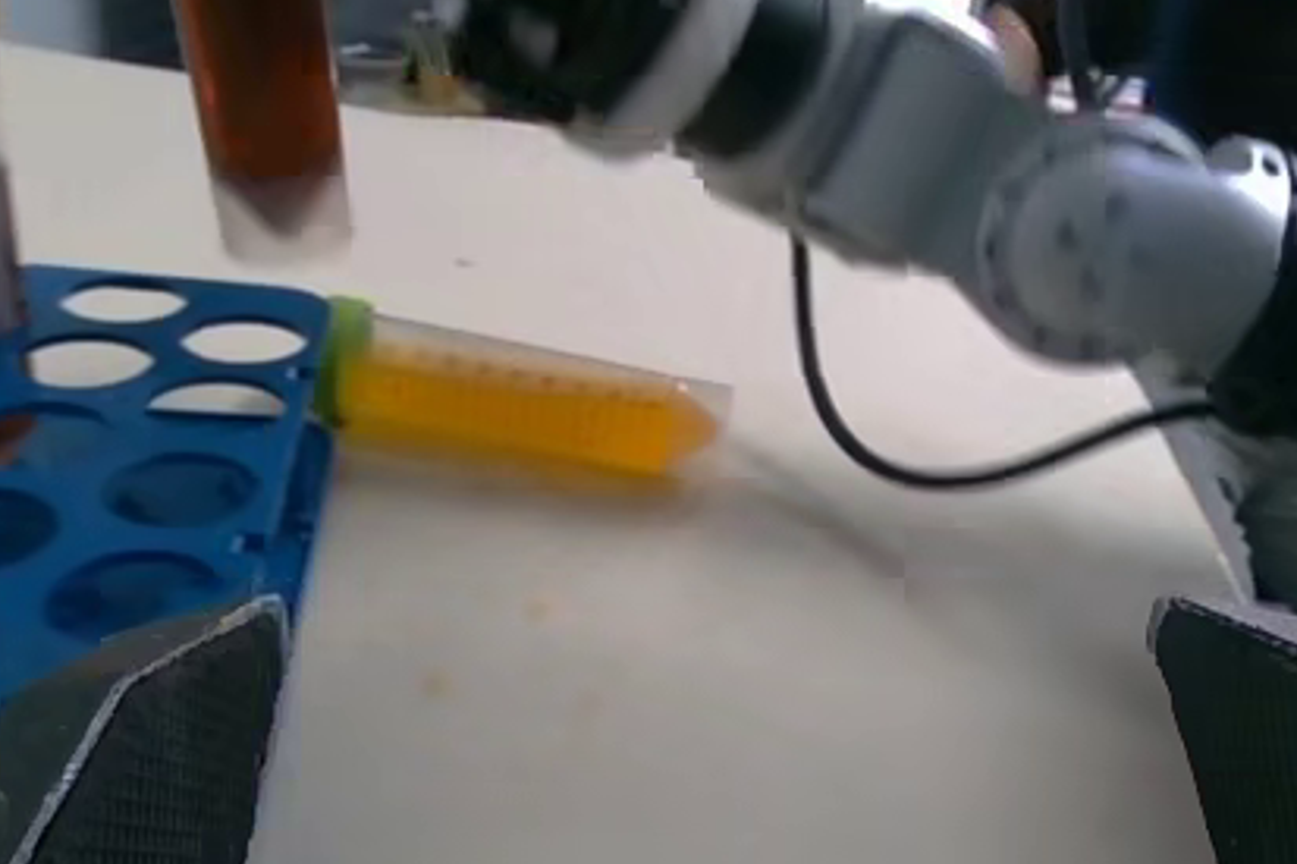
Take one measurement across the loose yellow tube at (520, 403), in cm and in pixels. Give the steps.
Real size ~ 3.6 cm
Edges: (505, 471), (534, 346)
Apparent size = sqrt((534 - 505)**2 + (471 - 346)**2) = 128 px
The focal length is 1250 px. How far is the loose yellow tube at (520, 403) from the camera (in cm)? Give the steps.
Depth = focal length * real size / apparent size = 1250 * 3.6 / 128 = 35.2 cm
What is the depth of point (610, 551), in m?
0.313
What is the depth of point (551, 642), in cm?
27.8
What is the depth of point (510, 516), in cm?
32.1
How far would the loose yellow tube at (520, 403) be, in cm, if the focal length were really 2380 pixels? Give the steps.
Depth = focal length * real size / apparent size = 2380 * 3.6 / 128 = 66.9 cm
